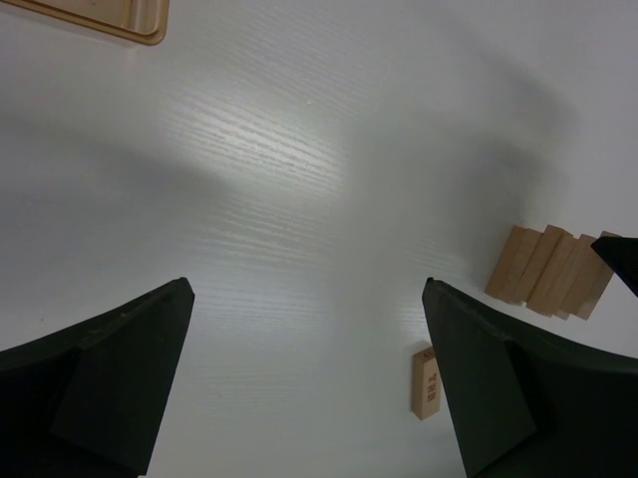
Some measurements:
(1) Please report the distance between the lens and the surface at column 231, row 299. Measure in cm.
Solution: About 25.6 cm from the camera.
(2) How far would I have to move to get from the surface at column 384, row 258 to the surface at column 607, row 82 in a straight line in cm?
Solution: 29.6 cm or so.
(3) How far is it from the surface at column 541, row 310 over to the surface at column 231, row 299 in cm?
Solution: That's roughly 27.2 cm.
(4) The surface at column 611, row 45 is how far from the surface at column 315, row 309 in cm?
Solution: Roughly 37.1 cm.
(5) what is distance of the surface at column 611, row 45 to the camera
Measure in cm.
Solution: The camera is 36.5 cm from the surface at column 611, row 45.
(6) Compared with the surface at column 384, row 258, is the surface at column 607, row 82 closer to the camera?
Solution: No.
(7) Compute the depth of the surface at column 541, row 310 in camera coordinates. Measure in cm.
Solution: Approximately 34.7 cm.
